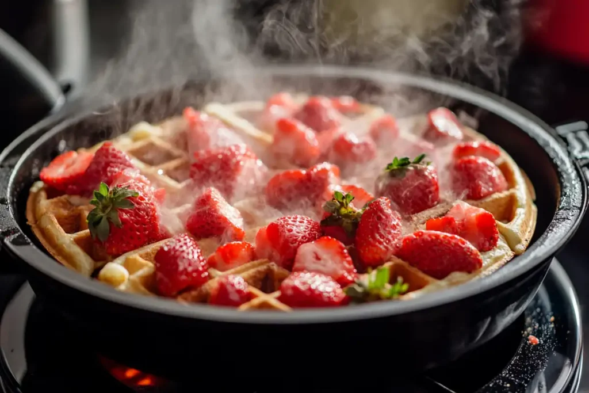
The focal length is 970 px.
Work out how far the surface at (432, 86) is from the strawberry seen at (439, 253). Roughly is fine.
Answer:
0.15 metres
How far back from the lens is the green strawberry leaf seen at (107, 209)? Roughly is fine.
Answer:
0.37 metres
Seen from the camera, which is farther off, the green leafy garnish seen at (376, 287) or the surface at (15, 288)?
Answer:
the surface at (15, 288)
